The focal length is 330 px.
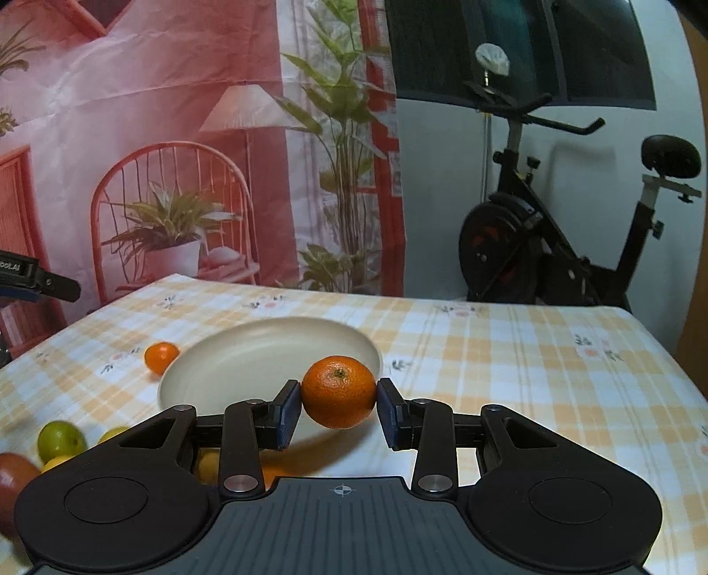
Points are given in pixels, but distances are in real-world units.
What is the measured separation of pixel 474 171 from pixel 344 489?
1.66 m

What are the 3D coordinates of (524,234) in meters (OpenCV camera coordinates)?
(0.660, -0.266, 1.025)

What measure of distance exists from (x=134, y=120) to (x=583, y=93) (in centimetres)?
163.4

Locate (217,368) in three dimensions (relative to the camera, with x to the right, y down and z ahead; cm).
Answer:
(-12.2, 5.9, 31.2)

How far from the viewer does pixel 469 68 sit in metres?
1.32

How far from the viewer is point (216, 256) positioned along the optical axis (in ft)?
2.52

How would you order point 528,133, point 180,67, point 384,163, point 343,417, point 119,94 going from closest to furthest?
1. point 343,417
2. point 119,94
3. point 180,67
4. point 384,163
5. point 528,133

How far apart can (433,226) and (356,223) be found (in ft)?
2.18

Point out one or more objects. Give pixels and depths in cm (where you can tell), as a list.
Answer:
- yellow fruit (112,434)
- small orange fruit (160,355): 30.6 cm
- orange mandarin (339,392): 13.0 cm
- dark red fruit (13,476)
- beige plate (230,354): 33.1 cm

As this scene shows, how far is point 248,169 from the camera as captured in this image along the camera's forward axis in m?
0.74

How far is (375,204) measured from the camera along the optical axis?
0.96m

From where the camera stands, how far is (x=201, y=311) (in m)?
0.47

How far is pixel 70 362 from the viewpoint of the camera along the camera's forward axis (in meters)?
0.34

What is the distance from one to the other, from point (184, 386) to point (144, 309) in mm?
297

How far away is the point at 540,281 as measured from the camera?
106.9 centimetres

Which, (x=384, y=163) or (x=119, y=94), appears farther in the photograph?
(x=384, y=163)

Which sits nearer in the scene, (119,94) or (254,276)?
(119,94)

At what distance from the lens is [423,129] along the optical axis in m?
1.30
